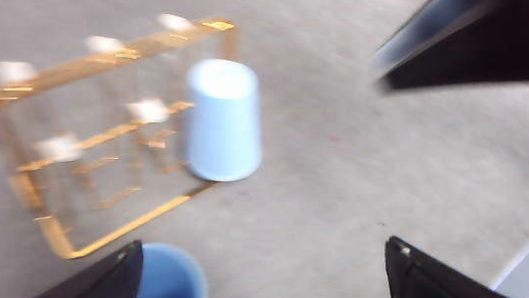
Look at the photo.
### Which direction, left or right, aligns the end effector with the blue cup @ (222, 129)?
left

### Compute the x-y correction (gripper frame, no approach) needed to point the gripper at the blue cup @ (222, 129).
4.1 cm to the left, 5.5 cm down

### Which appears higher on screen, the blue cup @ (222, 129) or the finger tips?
the blue cup @ (222, 129)

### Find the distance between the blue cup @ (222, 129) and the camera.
45.0 cm

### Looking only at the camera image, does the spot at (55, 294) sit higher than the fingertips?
no

